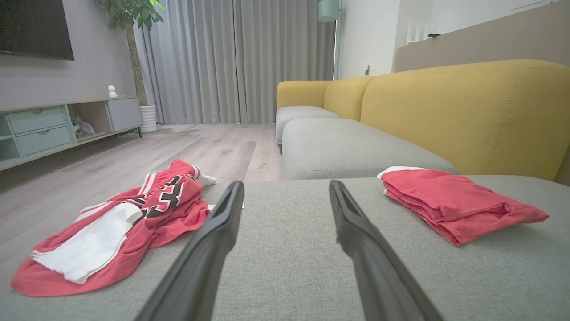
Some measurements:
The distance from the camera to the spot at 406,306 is 0.2 feet.
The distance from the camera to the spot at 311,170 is 2.3 feet.
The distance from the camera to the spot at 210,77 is 11.5 feet.
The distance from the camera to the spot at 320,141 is 3.0 feet.
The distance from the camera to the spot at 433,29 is 5.4 feet.
